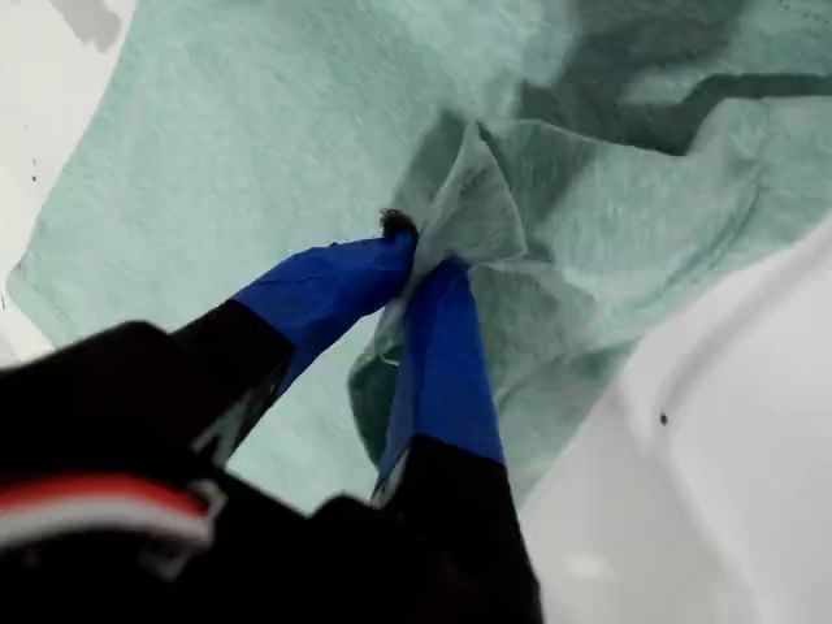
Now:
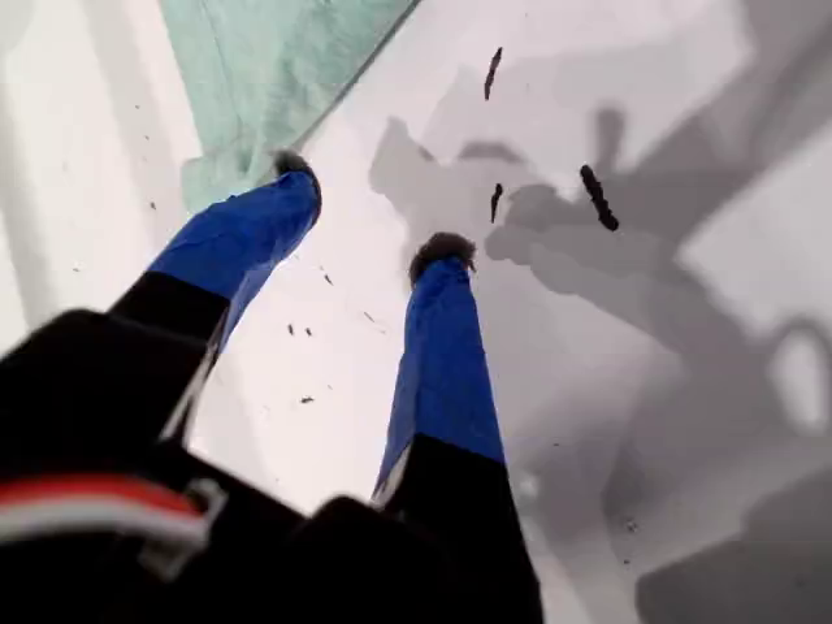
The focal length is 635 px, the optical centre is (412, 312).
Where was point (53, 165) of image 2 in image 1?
out of view
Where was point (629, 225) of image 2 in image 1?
out of view
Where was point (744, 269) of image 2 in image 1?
out of view
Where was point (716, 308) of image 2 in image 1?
out of view
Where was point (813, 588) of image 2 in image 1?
out of view
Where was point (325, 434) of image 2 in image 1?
out of view
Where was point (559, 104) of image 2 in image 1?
out of view
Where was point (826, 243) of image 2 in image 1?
out of view
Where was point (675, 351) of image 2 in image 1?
out of view
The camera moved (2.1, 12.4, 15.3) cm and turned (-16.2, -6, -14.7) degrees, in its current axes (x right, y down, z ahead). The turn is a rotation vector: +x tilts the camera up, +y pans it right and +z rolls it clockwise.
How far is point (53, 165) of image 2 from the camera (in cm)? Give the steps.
In image 1: out of view, so can't triangulate
Depth by eye ~ 31.0 cm
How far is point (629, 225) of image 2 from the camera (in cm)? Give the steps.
In image 1: out of view, so can't triangulate
Depth by eye ~ 15.3 cm
